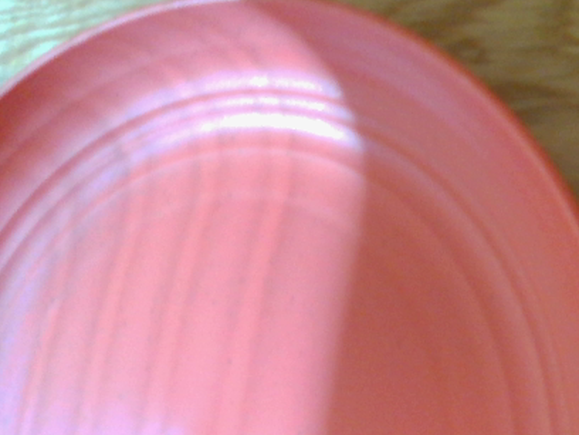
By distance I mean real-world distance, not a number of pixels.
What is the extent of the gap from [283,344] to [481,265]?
59mm

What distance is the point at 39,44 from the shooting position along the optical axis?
30.2 centimetres

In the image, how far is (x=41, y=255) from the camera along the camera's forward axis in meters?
0.272

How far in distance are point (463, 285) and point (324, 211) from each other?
1.80 inches

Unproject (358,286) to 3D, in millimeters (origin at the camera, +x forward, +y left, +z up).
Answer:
(228, -18, -18)

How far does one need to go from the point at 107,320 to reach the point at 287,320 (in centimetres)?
5.9

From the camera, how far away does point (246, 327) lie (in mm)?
239

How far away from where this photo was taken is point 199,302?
9.72 inches

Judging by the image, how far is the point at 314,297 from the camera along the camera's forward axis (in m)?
0.232

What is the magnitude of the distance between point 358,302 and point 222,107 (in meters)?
0.070

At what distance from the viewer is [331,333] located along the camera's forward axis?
227 mm

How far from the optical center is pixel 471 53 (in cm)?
23.3

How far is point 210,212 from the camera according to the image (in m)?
0.252

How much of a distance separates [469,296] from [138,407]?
0.101m

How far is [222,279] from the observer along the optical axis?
0.246 metres

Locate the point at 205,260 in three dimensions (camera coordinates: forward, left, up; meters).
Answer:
(0.249, 0.024, -0.013)

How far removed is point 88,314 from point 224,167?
61 mm

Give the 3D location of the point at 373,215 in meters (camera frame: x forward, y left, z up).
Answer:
(0.229, -0.023, 0.001)
